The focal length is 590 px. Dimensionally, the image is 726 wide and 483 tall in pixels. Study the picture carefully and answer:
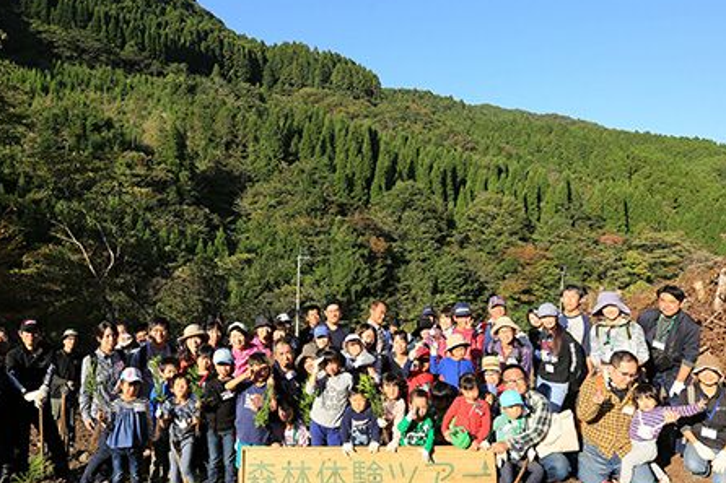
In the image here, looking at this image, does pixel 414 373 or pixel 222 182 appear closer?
pixel 414 373

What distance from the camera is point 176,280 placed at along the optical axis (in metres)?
27.8

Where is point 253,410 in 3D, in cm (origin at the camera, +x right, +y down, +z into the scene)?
(-97, 149, 509)

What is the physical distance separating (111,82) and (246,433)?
245 feet

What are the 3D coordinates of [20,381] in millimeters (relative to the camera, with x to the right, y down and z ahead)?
(-3240, 1323, 5312)

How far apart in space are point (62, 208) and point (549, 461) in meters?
22.6

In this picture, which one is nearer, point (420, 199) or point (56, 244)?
point (56, 244)

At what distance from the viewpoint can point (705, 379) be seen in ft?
17.4

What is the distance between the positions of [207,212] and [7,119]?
3330cm

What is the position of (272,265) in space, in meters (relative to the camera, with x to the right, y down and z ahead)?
(-6.70, 1.79, 42.85)

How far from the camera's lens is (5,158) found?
28234 millimetres

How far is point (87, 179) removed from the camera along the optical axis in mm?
23108

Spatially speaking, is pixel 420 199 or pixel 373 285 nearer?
pixel 373 285

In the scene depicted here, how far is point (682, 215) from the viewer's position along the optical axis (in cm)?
6882

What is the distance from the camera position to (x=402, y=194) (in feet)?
195

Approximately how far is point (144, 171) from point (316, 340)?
23.9 m

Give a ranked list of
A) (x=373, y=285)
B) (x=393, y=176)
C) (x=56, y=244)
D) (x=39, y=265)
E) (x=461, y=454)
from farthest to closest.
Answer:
(x=393, y=176), (x=373, y=285), (x=56, y=244), (x=39, y=265), (x=461, y=454)

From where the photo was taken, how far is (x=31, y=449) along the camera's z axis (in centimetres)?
713

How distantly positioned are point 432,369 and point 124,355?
322cm

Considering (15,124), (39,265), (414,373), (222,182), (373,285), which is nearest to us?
(414,373)

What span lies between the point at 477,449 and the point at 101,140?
45.2 meters

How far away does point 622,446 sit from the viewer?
16.9 feet

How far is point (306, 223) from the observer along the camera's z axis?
51.1 metres
